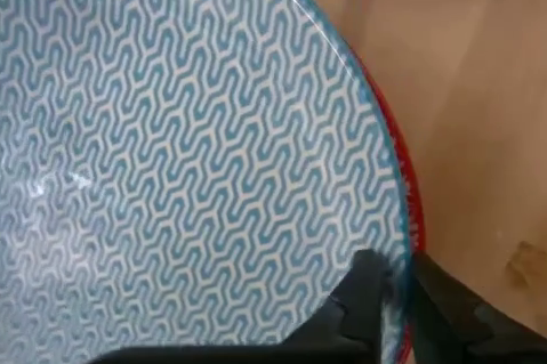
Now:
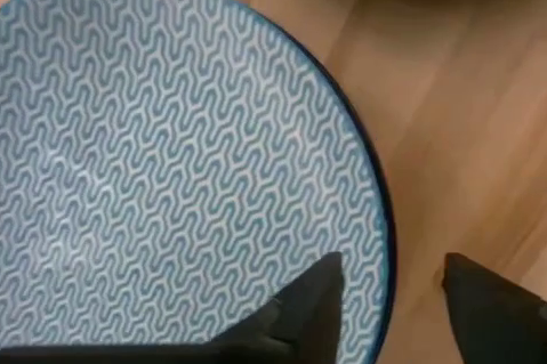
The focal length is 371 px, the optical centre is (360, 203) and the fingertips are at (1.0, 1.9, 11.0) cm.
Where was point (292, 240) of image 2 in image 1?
[294, 237]
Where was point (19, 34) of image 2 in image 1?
out of view
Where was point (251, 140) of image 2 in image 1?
[249, 112]
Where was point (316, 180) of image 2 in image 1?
[325, 164]
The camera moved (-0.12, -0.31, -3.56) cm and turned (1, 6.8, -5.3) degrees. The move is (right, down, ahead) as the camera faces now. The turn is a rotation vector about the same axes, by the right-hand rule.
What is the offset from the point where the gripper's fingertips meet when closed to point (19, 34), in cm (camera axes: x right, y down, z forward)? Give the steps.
Same point in image 1: out of view, so can't triangulate
Depth ≈ 14.3 cm
Right of the camera ≈ -13.3 cm
Down from the camera ≈ -6.6 cm
Offset = (right, down, depth) - fingertips = (-13.3, -6.6, 14.3) - (1.0, 1.9, 11.0) = (-14.3, -8.5, 3.3) cm
Between the fingers? no
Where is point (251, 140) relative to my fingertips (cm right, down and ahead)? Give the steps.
Same point in image 1: (249, 112)
Lens distortion: small
With the camera's turn undone = (249, 112) rotated by (-1, -6.8, 5.3) degrees = (209, 103)
Shift in x = 209 - 251 = -42 px
Pixels from centre = 209 - 360 = -151 px
Depth = (focal length × move right - pixels from centre × move ahead) / shift = (371 × (-0.12) - (-151) × (-3.56)) / (-42) = (-44.52 - 537.56) / (-42) = -582.08 / (-42) = 13.9 cm
Right of the camera = (x - centre x) × depth / focal length = (251 - 360) × 13.9 / 371 = -4.1 cm
Down from the camera = (y - centre y) × depth / focal length = (140 - 203) × 13.9 / 371 = -2.4 cm
Offset = (right, down, depth) - fingertips = (-4.1, -2.4, 13.9) - (1.0, 1.9, 11.0) = (-5.1, -4.3, 2.9) cm
Between the fingers? no
